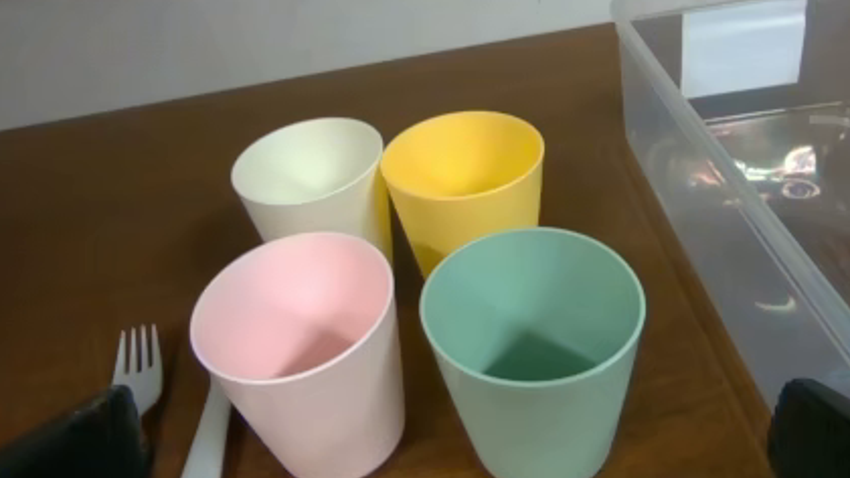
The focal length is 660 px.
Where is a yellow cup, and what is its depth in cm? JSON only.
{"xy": [466, 156], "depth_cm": 34.7}
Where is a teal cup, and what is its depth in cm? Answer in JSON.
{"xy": [533, 294], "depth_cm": 27.0}
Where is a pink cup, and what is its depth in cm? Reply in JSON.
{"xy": [294, 339], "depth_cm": 28.8}
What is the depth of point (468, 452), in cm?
27.6
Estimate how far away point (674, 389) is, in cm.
28.8
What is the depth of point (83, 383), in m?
0.333
